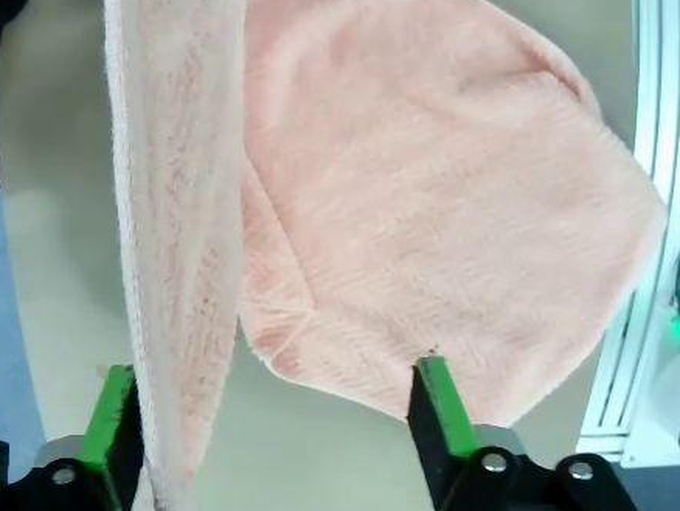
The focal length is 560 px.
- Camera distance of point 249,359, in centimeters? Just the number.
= 53
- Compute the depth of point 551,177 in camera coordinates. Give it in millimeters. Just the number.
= 443
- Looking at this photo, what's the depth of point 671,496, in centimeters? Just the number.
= 161
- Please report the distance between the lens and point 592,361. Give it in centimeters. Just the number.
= 50
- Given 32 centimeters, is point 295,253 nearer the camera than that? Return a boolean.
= false
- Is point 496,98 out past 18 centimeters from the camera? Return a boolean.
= true
